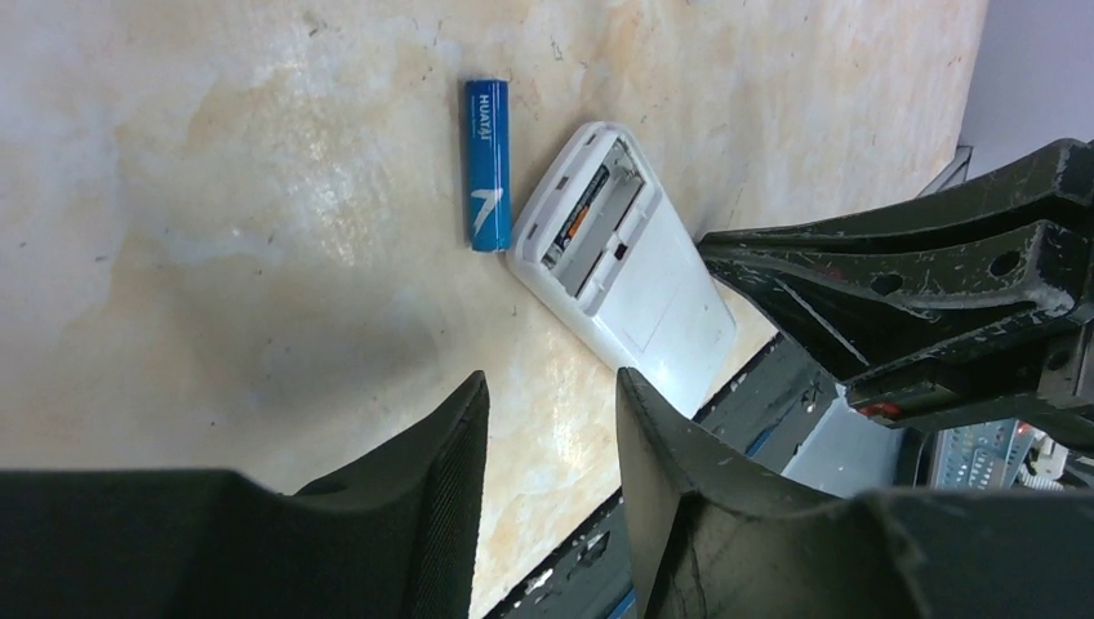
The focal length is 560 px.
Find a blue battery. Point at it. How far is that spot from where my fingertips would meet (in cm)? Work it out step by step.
Where the fingertips would meet: at (556, 382), depth ~ 14.9 cm
Blue battery: at (488, 90), depth ~ 13.4 cm
Forward = object depth - fingertip depth = 13.4 - 14.9 = -1.5 cm
Right of the fingertips ~ -1.6 cm
Down from the fingertips ~ -7.2 cm
Total distance = sqrt(forward**2 + right**2 + down**2) = sqrt((-1.5)**2 + (-1.6)**2 + (-7.2)**2) = 7.5 cm
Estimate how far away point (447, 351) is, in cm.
15.5
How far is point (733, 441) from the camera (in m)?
0.324
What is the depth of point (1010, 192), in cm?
15.4
